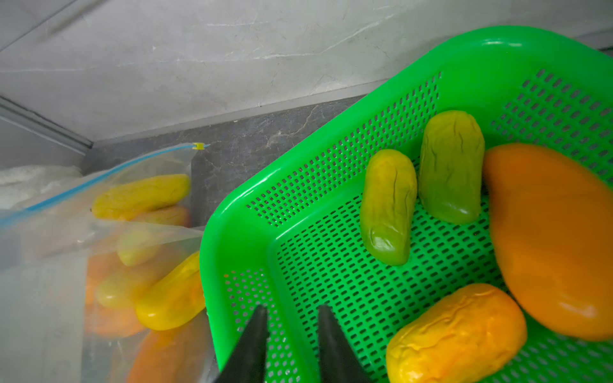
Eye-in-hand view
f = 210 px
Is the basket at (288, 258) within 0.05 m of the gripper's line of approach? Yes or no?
No
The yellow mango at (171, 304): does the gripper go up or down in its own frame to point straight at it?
down
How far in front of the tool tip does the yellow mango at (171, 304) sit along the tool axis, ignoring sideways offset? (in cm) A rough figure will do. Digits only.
10
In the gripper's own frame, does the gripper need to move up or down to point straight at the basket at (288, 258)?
down
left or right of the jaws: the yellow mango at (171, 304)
left
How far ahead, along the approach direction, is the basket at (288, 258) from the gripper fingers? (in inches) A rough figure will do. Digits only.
6
